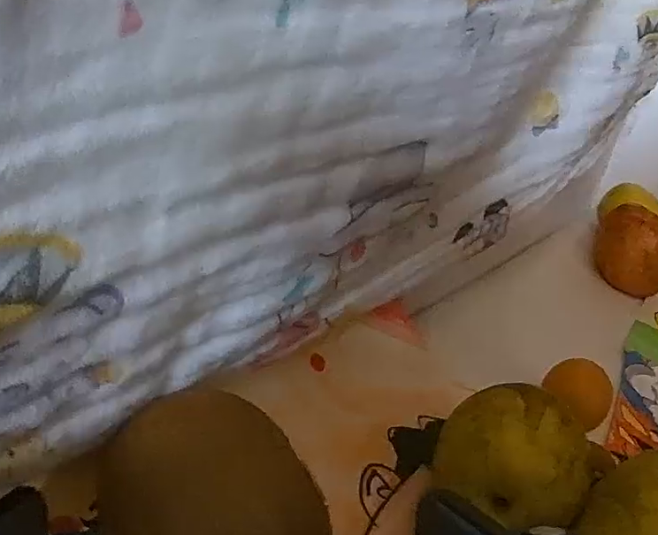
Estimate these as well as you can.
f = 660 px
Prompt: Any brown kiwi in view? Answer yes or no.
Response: yes

